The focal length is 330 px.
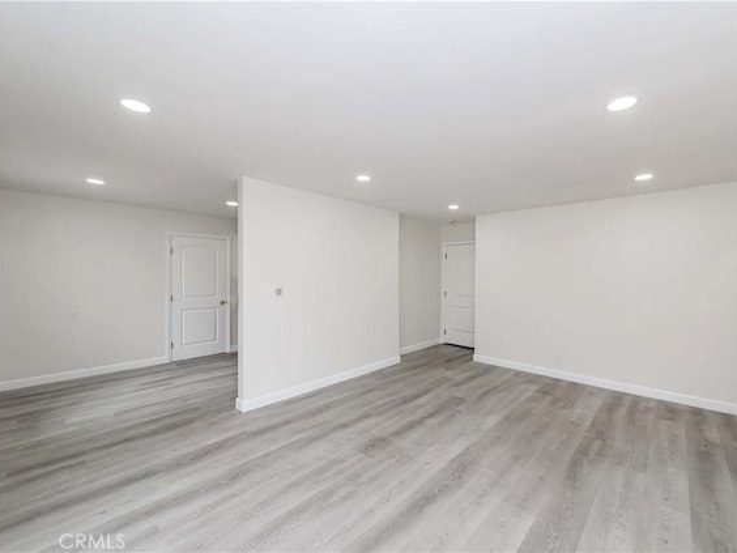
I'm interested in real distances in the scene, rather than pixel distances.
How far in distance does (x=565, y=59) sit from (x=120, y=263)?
6060 millimetres

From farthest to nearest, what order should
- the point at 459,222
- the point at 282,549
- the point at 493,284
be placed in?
the point at 459,222 > the point at 493,284 > the point at 282,549

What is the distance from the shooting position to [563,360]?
15.2ft

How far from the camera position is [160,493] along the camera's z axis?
2.33 meters

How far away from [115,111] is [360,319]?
11.8 ft

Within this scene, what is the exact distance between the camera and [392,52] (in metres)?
1.50

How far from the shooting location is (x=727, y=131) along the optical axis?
7.23ft

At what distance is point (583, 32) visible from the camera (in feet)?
4.35

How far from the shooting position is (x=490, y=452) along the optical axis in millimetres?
2751

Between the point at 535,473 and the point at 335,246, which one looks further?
the point at 335,246

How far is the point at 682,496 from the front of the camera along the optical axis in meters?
2.14

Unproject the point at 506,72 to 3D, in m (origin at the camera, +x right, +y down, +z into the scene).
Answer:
(0.69, -1.01, 1.62)

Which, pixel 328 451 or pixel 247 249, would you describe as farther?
pixel 247 249

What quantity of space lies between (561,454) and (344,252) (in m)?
3.35

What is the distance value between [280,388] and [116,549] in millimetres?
2153

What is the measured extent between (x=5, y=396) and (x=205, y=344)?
95.5 inches

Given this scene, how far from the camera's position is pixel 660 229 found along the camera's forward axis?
3.85m

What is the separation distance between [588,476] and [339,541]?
1868 mm

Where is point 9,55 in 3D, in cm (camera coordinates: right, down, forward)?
(-165, -102, 163)

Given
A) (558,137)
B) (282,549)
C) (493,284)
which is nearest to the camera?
(282,549)

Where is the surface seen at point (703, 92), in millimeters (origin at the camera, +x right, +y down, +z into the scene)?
(1842, -1011, 1733)

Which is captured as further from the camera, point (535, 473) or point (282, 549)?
point (535, 473)

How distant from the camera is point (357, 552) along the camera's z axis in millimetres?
1792
